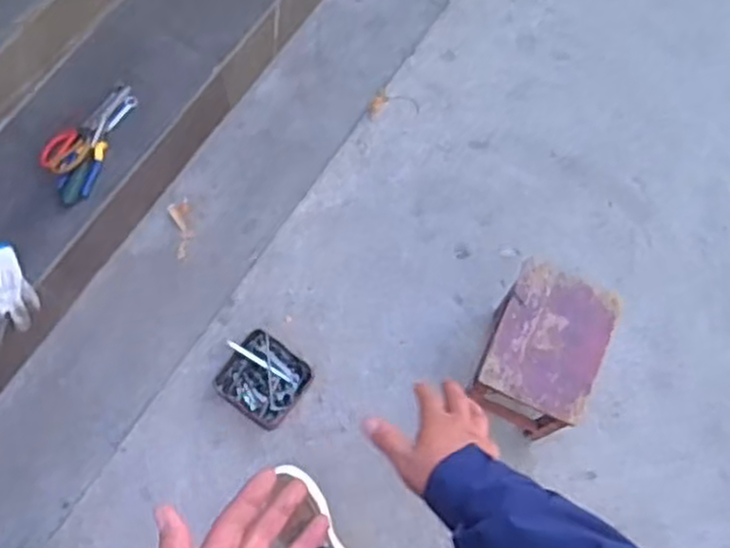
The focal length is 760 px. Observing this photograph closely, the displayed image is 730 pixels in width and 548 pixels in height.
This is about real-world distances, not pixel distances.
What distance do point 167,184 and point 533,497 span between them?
1.268m

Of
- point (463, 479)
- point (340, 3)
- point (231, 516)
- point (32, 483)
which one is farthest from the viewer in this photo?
point (340, 3)

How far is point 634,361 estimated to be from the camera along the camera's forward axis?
1.529 m

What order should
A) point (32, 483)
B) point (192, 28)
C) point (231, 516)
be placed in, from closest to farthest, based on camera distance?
point (231, 516) → point (32, 483) → point (192, 28)

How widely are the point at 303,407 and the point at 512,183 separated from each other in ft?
2.218

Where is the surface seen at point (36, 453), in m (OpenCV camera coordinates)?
(-0.644, 0.352, 1.481)

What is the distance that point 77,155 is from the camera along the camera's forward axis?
1.525 metres

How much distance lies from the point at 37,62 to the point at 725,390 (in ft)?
4.979

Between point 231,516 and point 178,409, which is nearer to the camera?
point 231,516

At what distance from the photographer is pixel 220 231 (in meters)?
1.649

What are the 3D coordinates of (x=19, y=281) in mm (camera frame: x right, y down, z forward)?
(-649, 14, 1426)

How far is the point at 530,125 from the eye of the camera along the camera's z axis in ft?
5.747

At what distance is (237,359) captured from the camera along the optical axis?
59.47 inches

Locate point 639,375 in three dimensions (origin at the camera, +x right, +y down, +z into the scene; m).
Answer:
(0.546, 0.202, 1.517)

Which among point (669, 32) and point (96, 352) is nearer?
point (96, 352)

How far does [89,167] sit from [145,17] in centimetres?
34.6

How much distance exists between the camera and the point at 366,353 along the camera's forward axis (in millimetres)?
1558

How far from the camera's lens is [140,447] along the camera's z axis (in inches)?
58.73

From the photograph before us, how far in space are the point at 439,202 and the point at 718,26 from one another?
2.756 feet

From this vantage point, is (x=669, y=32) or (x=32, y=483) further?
(x=669, y=32)

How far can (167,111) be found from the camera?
1.609m

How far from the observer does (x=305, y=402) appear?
150.4 cm

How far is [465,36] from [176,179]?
0.764 metres
